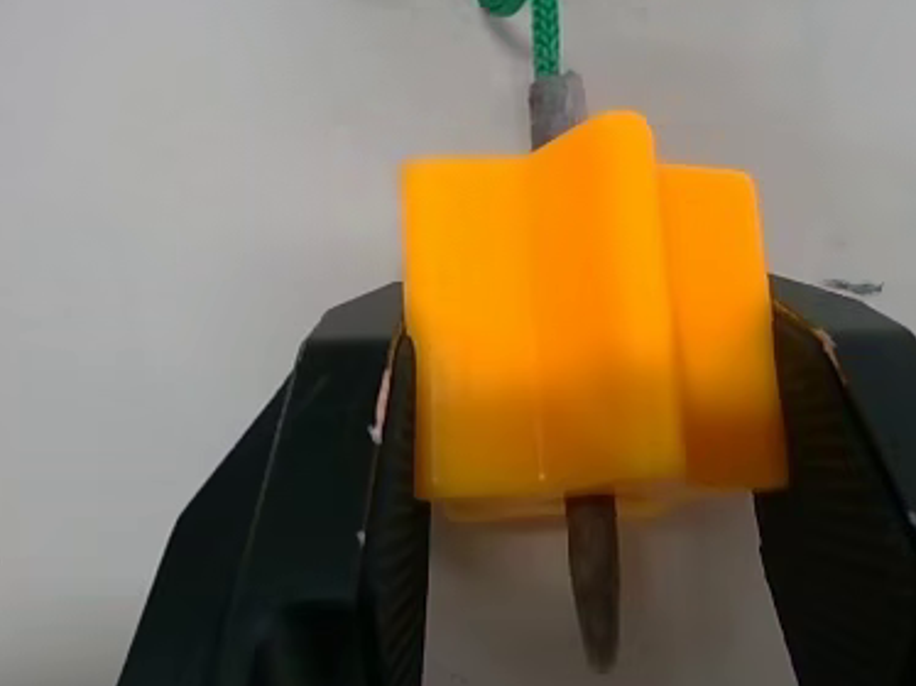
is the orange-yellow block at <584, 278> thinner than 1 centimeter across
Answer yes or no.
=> no
